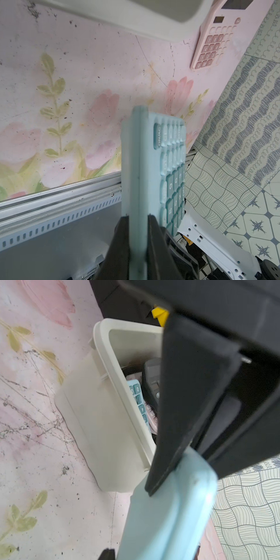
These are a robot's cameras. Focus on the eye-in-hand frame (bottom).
**gripper axis vs the storage box seen at (105, 418): inside 2.1 centimeters?**
no

**From the fingertips, how far forward (along the gripper axis) is the storage box seen at (105, 418)? Use centimetres. Reply in plain English.**
Estimated 17.1 centimeters.

